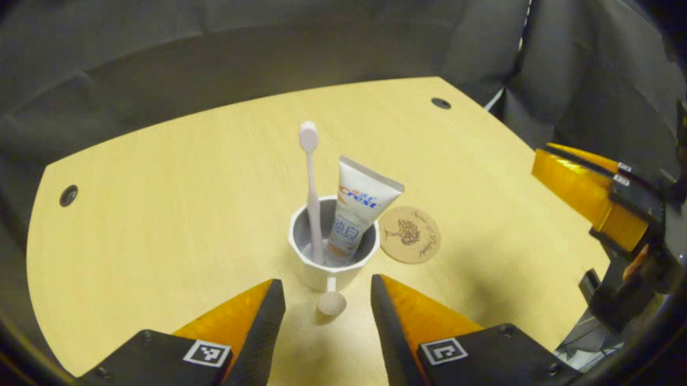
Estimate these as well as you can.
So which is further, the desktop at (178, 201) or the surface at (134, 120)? The surface at (134, 120) is further away.
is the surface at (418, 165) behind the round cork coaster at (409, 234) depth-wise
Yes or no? Yes.
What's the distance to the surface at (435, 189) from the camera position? About 41.1 cm from the camera.
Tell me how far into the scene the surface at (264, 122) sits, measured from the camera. Estimated at 45.9 cm.
